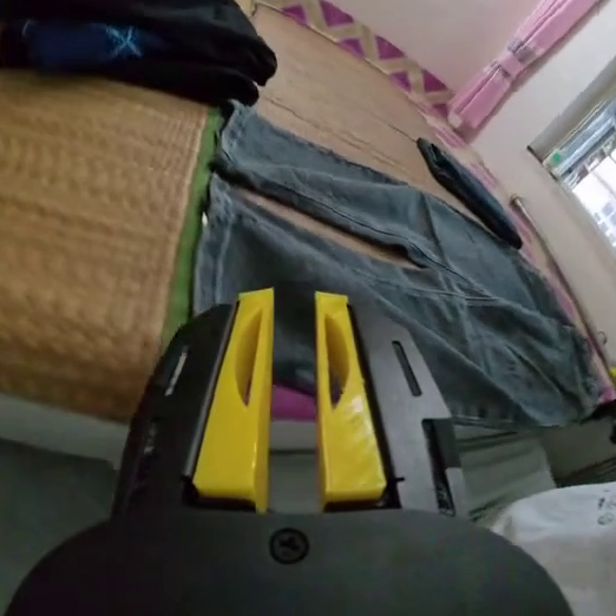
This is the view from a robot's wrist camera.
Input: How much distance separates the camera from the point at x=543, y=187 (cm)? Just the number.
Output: 182.4
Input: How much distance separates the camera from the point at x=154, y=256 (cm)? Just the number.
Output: 28.6
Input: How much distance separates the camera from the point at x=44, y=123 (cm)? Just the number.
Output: 27.8
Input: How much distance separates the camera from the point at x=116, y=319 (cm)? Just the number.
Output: 23.7
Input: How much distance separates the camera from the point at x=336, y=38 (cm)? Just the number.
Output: 196.1
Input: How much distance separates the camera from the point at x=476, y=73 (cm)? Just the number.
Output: 217.3
